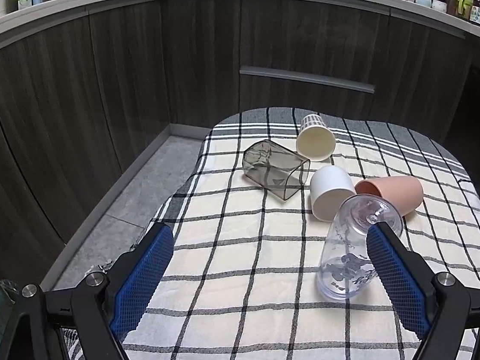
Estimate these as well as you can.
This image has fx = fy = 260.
**Horizontal direction for moving the white cup located at 331,192 to the checked cloth located at 256,248? (left/right)**
left

**Which is it in the photo: is the cream ribbed cup located at 314,138 to the left or to the right of the pink cup located at 393,192?**
left

**in the frame, does the pink cup located at 393,192 sit left or right of the smoky square cup located at 275,168?**
right

**With the gripper camera view in mind, would the smoky square cup located at 275,168 be wider than 0.1 m? Return a boolean.**
false

**Measured from the checked cloth located at 256,248, is the white cup located at 331,192 up or down in the camera frame?**
up

**Judging by the image, which way, down or up, should the pink cup located at 393,192 go to reach the checked cloth located at 256,248?**
down

